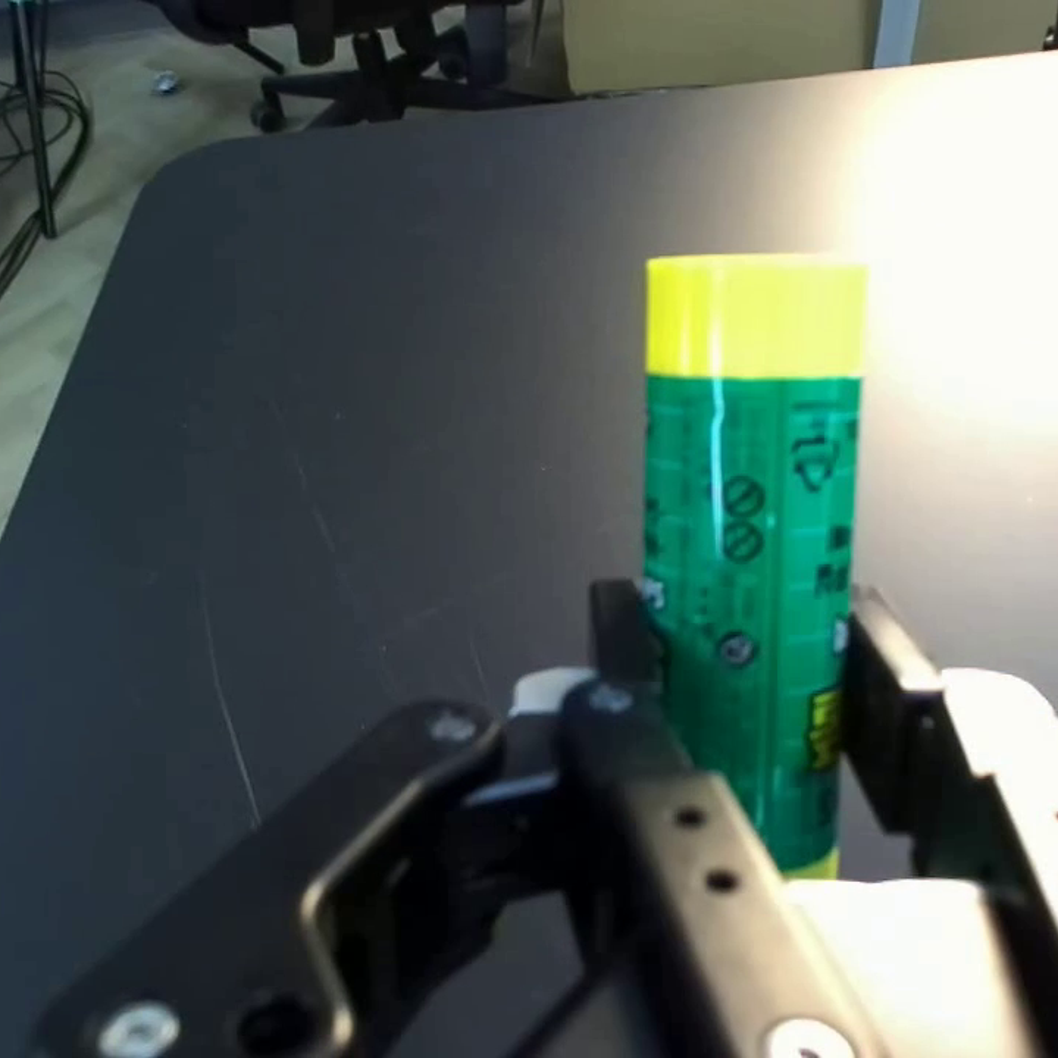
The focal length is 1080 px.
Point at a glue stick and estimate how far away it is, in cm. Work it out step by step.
Pixel: (753, 456)
Edge pixels: (642, 560), (852, 568)
Size in pixels = √((852 - 642)² + (568 - 560)²) = 210 px
Real size ≈ 2.9 cm
Depth = focal length × real size / size in pixels = 1080 × 2.9 / 210 = 14.9 cm
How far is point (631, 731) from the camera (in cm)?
12.0
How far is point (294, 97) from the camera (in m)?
2.28
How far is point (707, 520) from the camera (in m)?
0.15
